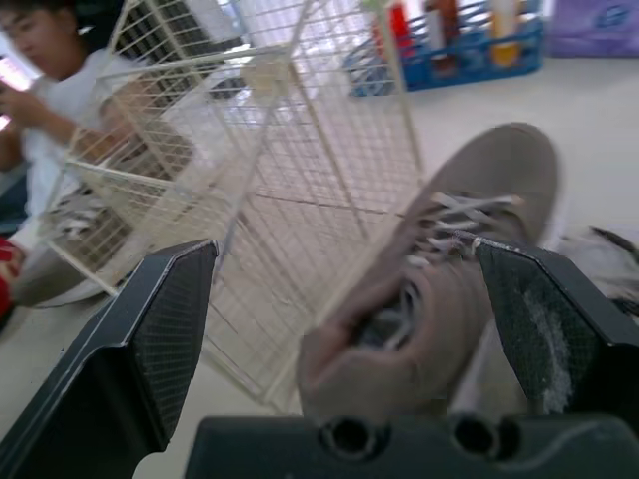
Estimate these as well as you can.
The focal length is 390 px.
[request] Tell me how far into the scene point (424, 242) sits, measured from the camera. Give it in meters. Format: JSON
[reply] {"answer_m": 0.219}
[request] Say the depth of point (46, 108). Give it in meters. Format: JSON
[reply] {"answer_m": 0.816}
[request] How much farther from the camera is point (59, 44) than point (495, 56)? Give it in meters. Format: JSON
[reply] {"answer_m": 0.481}
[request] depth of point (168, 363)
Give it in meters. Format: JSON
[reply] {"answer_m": 0.071}
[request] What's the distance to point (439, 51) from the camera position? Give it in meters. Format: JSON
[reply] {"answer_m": 0.439}
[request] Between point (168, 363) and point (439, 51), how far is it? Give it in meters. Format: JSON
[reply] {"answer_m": 0.466}
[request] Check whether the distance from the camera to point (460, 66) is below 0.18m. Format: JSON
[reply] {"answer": false}
